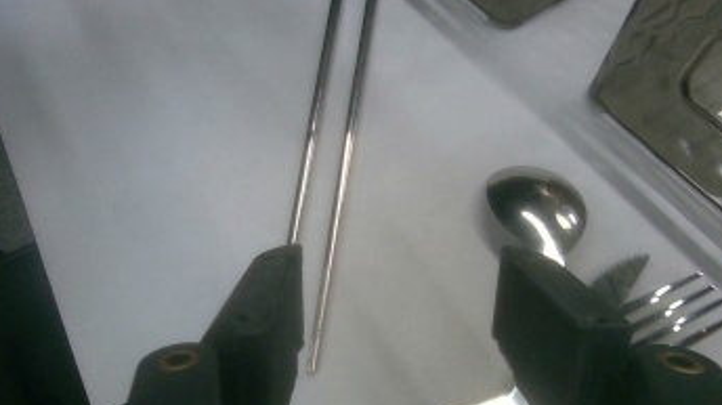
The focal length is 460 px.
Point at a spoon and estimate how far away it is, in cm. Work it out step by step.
Location: (536, 204)
Edges: (486, 183), (582, 231)
Apparent size = sqrt((582 - 486)**2 + (231 - 183)**2) = 107 px
Physical size ~ 4.2 cm
Depth = focal length * physical size / apparent size = 460 * 4.2 / 107 = 18.1 cm
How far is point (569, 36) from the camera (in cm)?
22.8
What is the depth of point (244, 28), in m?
0.242
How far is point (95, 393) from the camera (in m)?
0.167
